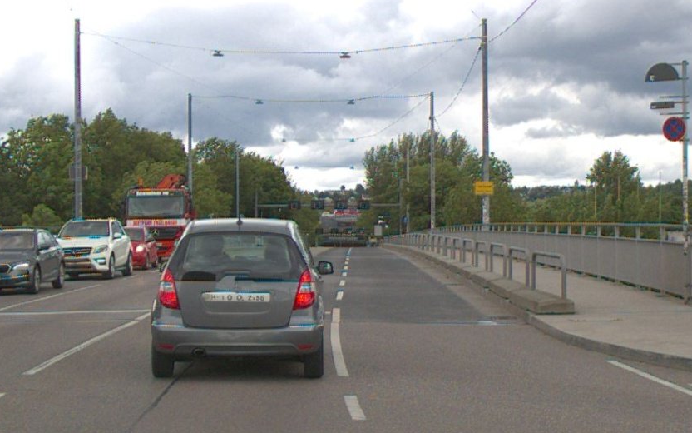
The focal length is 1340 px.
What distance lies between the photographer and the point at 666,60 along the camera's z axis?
23275 mm

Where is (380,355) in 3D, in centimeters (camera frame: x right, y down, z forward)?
(42, 159, 1617)

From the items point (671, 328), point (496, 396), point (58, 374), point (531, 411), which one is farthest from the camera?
point (671, 328)

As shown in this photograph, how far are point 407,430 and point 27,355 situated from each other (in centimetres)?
703

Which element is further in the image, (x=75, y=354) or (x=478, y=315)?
(x=478, y=315)

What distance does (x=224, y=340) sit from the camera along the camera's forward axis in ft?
41.5

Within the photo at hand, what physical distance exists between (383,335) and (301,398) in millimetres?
6443

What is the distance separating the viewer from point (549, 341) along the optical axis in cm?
1814

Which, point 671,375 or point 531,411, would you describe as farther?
point 671,375

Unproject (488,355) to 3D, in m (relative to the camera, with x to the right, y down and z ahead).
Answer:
(1.73, 1.59, 16.18)

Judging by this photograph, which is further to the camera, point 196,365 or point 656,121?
point 656,121

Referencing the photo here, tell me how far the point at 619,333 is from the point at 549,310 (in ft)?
13.8

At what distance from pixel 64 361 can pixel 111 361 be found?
1.74ft

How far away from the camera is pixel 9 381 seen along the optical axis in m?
13.6

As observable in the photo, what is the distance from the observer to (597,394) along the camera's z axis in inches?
502

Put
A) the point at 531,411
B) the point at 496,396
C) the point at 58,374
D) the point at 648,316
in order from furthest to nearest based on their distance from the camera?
the point at 648,316
the point at 58,374
the point at 496,396
the point at 531,411

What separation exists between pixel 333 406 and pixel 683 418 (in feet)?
9.80

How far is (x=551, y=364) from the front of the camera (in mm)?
15210

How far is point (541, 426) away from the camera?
10.7 m

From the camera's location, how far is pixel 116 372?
14.2 m

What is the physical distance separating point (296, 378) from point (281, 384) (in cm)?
51

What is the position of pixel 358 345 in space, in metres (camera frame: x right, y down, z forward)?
(0.17, 1.59, 17.33)

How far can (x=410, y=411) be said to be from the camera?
11433mm
